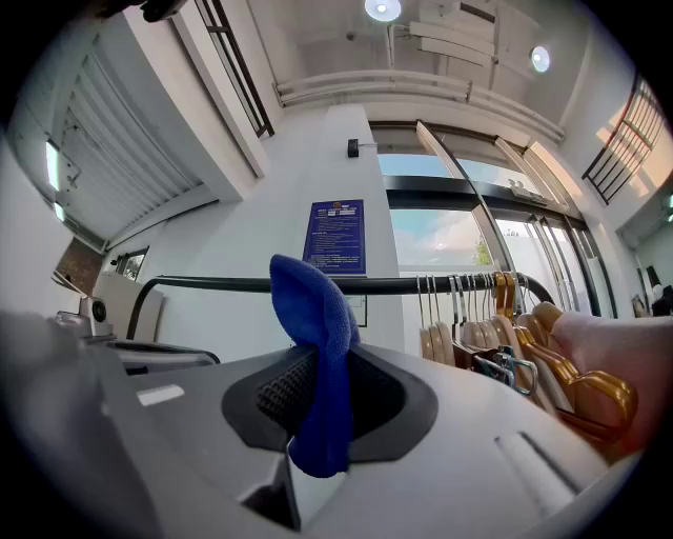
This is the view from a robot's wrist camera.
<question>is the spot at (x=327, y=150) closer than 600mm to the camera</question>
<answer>no</answer>
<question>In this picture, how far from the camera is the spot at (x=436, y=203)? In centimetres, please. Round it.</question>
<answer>120cm</answer>
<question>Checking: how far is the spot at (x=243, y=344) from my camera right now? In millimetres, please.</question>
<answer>633mm</answer>
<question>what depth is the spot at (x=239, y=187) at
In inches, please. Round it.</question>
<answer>40in</answer>
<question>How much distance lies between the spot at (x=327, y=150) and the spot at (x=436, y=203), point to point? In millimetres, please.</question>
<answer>1043mm</answer>
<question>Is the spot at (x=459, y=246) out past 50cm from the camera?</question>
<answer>yes</answer>
